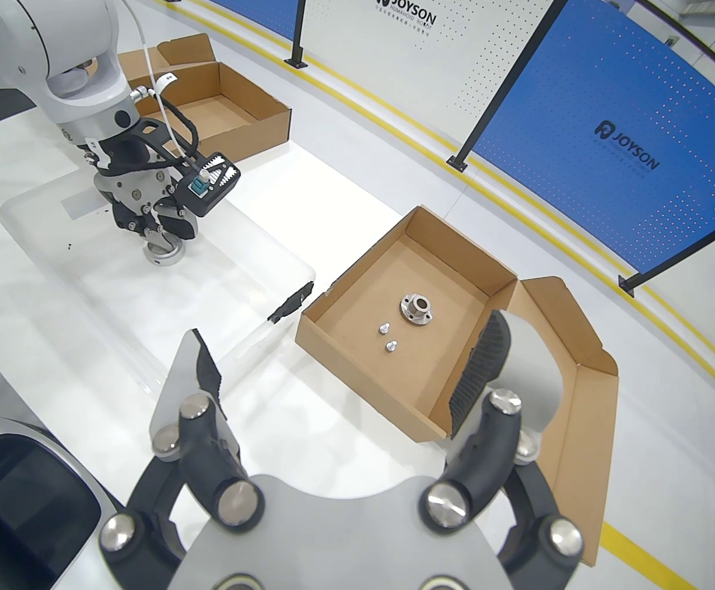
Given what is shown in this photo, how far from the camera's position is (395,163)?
169.5cm

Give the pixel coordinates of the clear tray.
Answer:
(245, 267)

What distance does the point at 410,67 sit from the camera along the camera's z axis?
5.440ft

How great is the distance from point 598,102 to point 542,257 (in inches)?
33.34

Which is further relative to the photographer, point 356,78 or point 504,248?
point 356,78

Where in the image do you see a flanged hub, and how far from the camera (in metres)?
(418, 307), 0.435 metres

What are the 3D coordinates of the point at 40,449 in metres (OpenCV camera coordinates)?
(-0.305, 0.148, 0.239)

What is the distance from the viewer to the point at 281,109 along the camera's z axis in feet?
1.829

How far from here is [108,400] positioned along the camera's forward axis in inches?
10.97

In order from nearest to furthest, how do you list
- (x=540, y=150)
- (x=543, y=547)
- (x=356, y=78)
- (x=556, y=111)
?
1. (x=543, y=547)
2. (x=556, y=111)
3. (x=540, y=150)
4. (x=356, y=78)

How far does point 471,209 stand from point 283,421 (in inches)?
67.37

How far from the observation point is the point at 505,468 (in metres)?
0.066

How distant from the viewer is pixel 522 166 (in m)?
1.742

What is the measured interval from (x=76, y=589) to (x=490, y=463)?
372 millimetres

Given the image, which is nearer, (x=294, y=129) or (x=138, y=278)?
(x=138, y=278)

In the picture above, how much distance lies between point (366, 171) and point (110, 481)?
62.60 inches

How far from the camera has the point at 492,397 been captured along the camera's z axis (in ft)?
0.260

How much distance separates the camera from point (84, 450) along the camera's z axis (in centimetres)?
25.1

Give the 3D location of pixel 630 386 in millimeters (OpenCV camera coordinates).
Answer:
(1417, 475, 1390)
